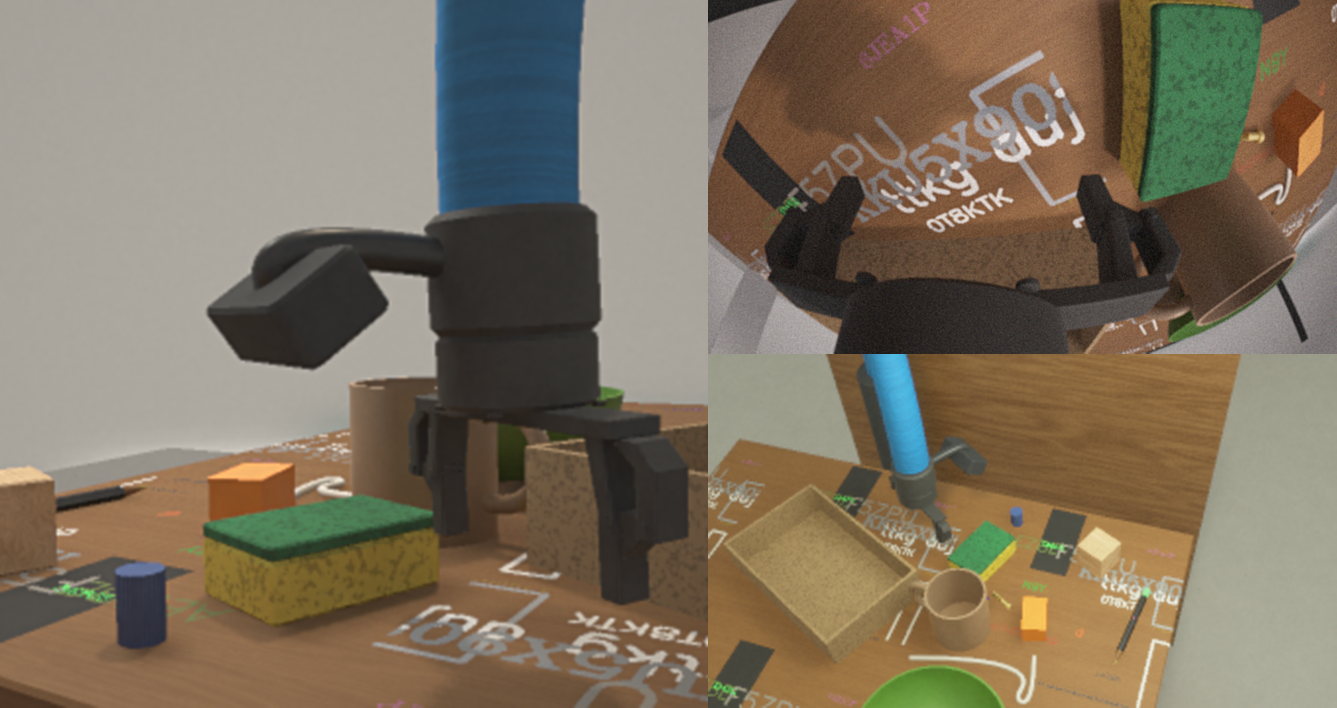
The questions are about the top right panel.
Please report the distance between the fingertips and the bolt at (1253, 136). 0.183m
